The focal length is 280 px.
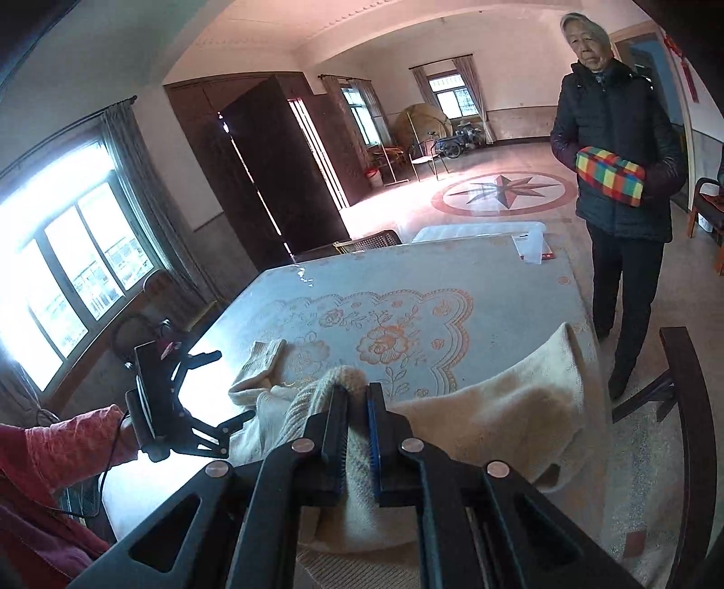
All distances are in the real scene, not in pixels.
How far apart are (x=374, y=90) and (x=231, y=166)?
466.5 centimetres

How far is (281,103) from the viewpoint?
2.410 m

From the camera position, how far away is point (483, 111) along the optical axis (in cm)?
458.0

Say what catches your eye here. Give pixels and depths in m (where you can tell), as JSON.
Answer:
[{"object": "table", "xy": [498, 281], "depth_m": 0.451}, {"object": "cream sweater", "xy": [489, 408]}, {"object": "sleeve", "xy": [263, 358], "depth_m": 0.540}]

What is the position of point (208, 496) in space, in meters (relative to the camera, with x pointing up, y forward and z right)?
(-0.045, 0.053, -0.037)

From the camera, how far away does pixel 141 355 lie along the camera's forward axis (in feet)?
0.804

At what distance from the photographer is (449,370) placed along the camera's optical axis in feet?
1.164

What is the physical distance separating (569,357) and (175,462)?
61.1cm

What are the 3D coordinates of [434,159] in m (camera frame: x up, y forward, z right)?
(3.125, 4.757, 1.537)

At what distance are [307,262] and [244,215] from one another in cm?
272.5

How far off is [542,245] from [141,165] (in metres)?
3.047

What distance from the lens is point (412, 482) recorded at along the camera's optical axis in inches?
2.61

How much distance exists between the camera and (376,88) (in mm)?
5042

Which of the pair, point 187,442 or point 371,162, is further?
point 371,162

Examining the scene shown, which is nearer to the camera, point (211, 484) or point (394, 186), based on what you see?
point (211, 484)

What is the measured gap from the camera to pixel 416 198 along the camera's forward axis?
379.3 cm

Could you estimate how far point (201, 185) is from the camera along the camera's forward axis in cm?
251.3

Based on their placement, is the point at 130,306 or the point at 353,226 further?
the point at 353,226
